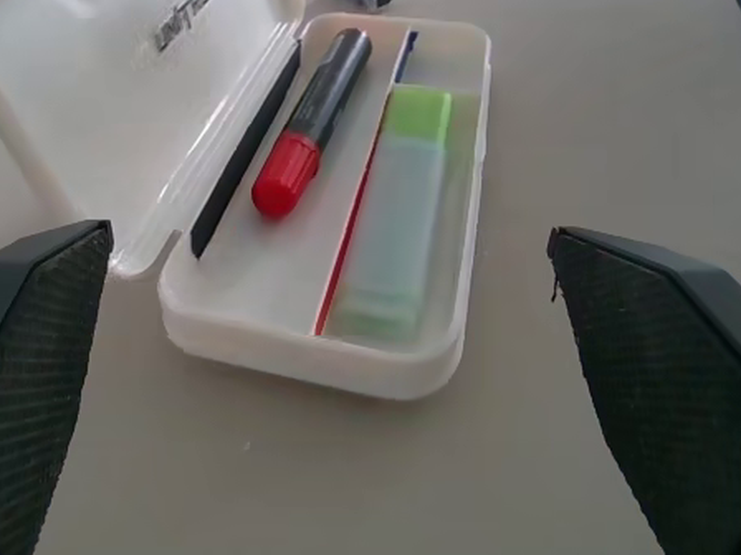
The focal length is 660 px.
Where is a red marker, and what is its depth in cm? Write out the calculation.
Pixel: (291, 166)
Edge pixels: (294, 112), (331, 133)
Size in the image = sqrt((331 - 294)^2 + (133 - 112)^2) = 43 px
Real size: about 1.6 cm
Depth = focal length * real size / size in the image = 660 * 1.6 / 43 = 24.6 cm
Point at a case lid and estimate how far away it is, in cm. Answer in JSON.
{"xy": [121, 47], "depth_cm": 19.0}
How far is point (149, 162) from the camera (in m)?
0.20
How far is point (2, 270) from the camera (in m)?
0.07
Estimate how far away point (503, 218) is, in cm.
22.0
